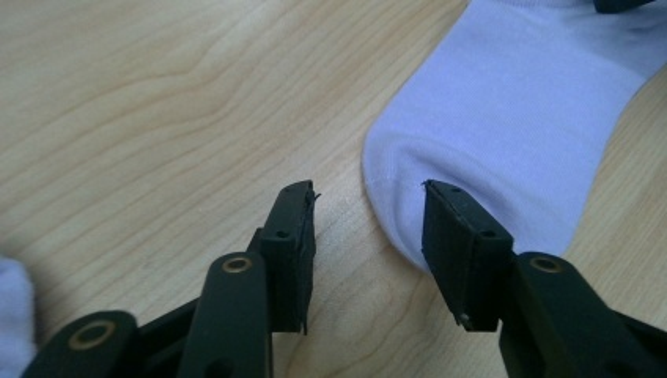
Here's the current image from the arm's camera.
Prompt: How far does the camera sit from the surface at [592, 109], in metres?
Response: The camera is 0.145 m from the surface at [592, 109].

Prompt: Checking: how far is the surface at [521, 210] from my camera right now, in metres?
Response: Roughly 0.122 m from the viewpoint.

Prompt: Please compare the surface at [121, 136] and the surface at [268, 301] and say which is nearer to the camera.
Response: Pretty sure it's the surface at [268, 301].

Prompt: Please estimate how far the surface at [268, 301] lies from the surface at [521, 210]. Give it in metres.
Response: About 0.100 m, straight-line.

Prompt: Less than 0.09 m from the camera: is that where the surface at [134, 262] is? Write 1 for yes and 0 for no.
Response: 0

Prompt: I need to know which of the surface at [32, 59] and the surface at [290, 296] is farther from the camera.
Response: the surface at [32, 59]

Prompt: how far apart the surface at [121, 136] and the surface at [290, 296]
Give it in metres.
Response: Approximately 0.101 m.

